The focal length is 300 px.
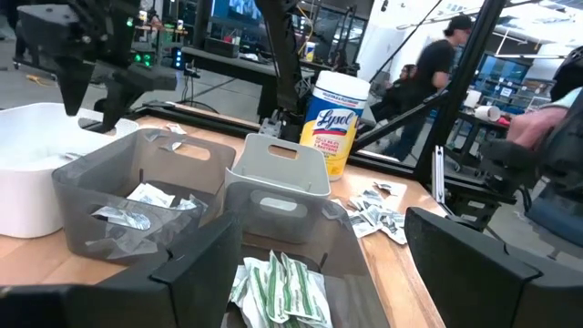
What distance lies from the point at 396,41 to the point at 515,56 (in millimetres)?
1926

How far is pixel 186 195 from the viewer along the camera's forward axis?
431 mm

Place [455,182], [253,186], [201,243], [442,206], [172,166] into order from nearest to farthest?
[201,243] → [253,186] → [172,166] → [442,206] → [455,182]

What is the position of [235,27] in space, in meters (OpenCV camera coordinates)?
(-0.239, -0.567, 1.197)

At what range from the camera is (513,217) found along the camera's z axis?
2964mm

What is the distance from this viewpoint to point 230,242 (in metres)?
0.092

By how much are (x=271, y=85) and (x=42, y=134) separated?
2.819ft

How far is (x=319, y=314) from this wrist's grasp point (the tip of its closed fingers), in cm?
19.2

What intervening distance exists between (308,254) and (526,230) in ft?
10.536

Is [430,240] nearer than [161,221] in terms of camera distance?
Yes

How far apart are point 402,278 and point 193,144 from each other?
34.2 cm

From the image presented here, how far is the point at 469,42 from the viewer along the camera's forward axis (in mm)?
681

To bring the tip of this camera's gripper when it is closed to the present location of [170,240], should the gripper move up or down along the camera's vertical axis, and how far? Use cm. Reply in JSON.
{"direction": "down", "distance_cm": 5.2}

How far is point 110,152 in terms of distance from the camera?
0.360 meters

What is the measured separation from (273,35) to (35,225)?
0.486 meters

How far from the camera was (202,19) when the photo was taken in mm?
1114

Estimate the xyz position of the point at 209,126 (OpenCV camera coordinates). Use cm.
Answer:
(-21.4, -10.2, 74.2)

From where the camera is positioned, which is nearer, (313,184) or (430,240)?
(430,240)

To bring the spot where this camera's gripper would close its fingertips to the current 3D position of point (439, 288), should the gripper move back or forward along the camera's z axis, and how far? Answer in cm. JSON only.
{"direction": "back", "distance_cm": 2.4}

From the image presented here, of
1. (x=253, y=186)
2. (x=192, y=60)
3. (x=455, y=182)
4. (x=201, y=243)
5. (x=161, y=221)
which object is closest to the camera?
(x=201, y=243)

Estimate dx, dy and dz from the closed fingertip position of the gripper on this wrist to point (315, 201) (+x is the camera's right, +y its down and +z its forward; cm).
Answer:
(1.5, 2.2, 24.0)

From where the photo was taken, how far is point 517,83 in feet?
13.808

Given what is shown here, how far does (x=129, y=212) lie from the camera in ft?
0.878

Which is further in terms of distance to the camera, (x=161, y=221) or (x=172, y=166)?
(x=172, y=166)

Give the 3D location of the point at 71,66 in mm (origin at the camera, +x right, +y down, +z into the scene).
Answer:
(-259, -116, 339)

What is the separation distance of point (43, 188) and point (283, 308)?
0.245 metres

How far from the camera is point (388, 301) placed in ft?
1.098
